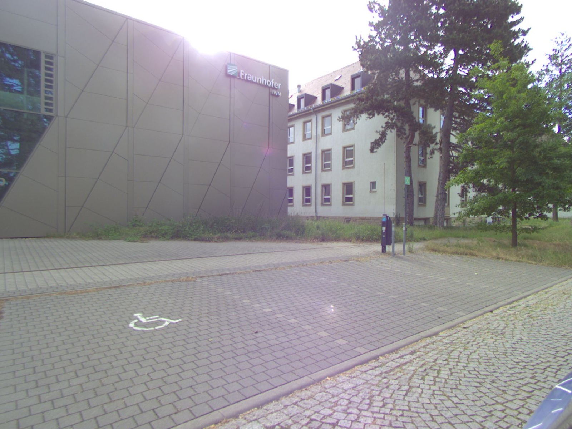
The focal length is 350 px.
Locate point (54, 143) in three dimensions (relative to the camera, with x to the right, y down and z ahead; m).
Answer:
(-9.61, -2.82, 14.59)

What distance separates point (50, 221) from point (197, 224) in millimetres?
5917

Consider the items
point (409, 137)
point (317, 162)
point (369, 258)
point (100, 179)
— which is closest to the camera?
point (369, 258)

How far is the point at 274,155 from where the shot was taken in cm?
2184

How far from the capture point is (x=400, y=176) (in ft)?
99.2

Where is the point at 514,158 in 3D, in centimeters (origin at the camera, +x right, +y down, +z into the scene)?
(855, -202, 1337)

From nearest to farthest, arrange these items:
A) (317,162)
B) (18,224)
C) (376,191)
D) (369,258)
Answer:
(369,258)
(18,224)
(376,191)
(317,162)

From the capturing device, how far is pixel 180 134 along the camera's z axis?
1800 cm

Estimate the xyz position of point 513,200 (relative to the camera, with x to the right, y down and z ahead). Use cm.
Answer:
(919, -56, 1442)

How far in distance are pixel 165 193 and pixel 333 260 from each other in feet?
34.0

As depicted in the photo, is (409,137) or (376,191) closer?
(409,137)

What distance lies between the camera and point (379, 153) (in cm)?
3125

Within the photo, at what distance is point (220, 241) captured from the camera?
47.4ft

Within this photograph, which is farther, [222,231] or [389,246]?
[222,231]

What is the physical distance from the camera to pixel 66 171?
14.9m

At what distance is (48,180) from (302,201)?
27.3 metres

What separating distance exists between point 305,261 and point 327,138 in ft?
90.5

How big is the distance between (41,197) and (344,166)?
25.7m

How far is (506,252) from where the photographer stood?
492 inches

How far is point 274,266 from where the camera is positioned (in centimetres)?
944

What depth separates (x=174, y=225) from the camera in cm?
1576

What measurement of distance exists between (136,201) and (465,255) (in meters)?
14.2

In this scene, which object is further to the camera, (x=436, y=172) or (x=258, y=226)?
(x=436, y=172)
